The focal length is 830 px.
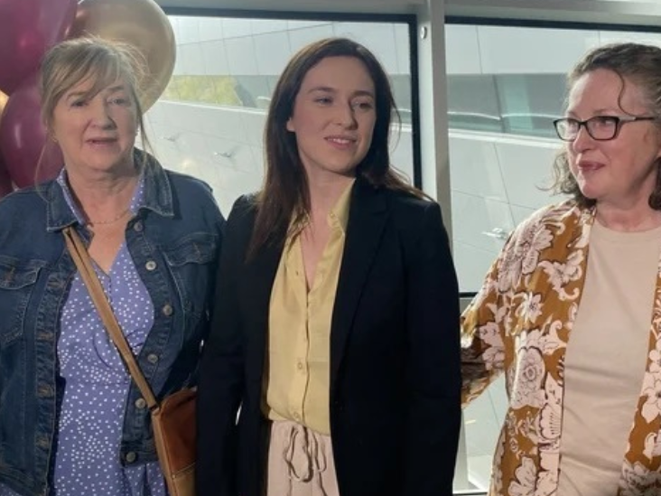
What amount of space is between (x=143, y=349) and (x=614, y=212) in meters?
0.96

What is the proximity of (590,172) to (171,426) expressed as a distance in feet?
3.07

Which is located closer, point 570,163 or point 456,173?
point 570,163

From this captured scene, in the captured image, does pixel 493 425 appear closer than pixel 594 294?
No

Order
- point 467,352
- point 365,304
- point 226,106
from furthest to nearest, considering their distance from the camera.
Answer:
point 226,106, point 467,352, point 365,304

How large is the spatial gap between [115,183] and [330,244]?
1.40ft

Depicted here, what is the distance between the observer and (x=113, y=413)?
151 centimetres

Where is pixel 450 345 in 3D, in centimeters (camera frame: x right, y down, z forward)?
(22, 18, 154)

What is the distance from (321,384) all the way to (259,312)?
177 millimetres

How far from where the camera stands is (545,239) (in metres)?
1.72

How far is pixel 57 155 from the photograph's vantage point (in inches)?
69.4

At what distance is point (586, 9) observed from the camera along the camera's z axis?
332 cm

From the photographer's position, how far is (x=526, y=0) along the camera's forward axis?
320 centimetres

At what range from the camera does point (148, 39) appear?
194 centimetres

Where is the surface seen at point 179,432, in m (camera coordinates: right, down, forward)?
(-0.29, 0.35, 1.58)

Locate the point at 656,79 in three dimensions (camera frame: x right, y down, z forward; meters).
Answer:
(0.62, -0.32, 1.59)

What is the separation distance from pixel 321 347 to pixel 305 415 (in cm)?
13

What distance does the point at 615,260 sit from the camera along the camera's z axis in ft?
5.35

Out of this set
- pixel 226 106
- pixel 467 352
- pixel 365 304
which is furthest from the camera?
pixel 226 106

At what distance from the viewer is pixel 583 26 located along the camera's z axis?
3.55 m

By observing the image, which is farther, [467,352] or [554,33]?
[554,33]

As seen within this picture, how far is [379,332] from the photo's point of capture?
1512 mm

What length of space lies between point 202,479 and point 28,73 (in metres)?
0.98
